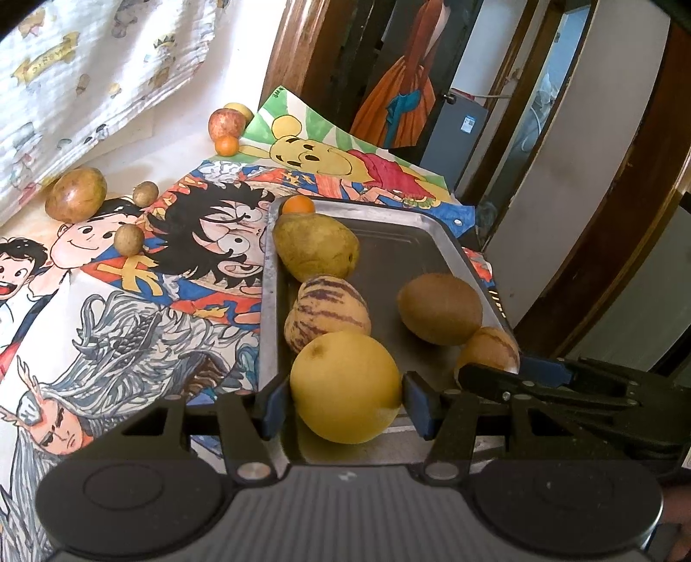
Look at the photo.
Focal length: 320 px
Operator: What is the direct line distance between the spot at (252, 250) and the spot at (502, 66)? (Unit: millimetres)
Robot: Around 2468 mm, point to point.
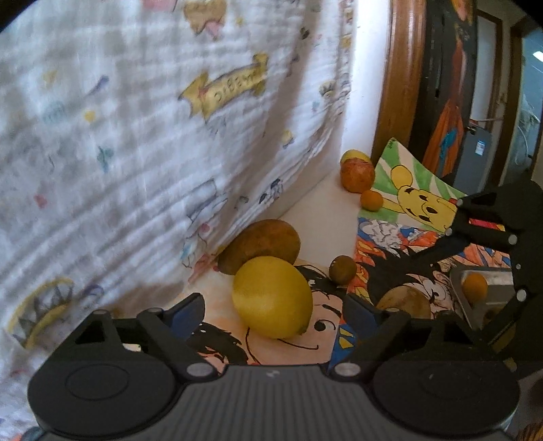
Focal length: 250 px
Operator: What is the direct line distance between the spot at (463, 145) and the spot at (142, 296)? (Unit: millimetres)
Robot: Around 1534 mm, point to point.
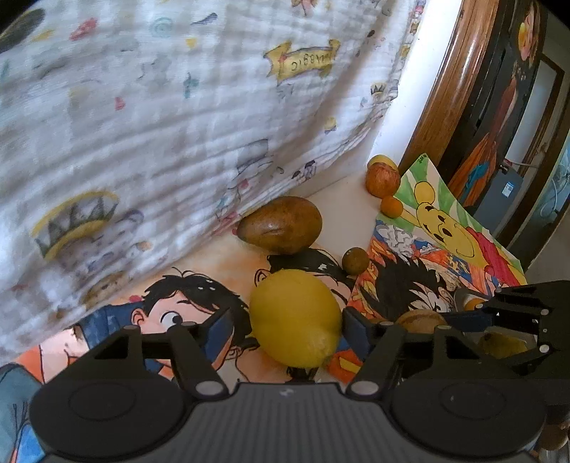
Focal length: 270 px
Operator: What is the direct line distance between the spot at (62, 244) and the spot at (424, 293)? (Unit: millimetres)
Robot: Around 311 mm, point to point.
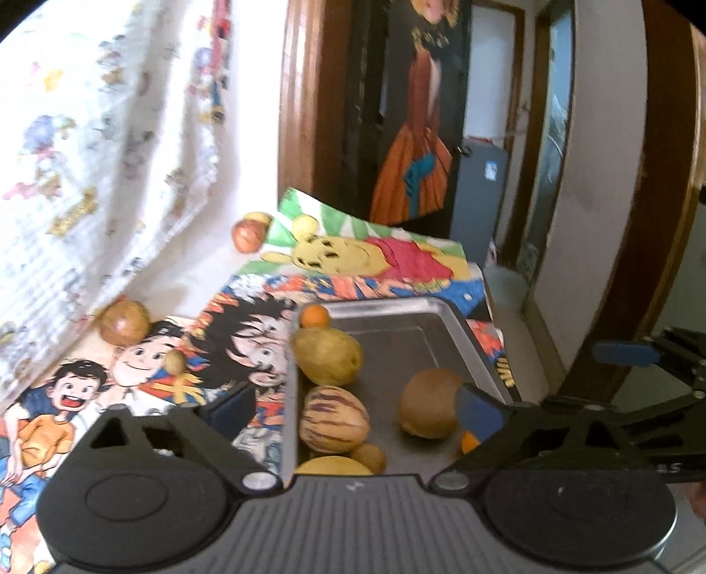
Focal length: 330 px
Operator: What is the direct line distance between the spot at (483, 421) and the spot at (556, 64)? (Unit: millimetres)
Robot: Around 2564 mm, point to point.
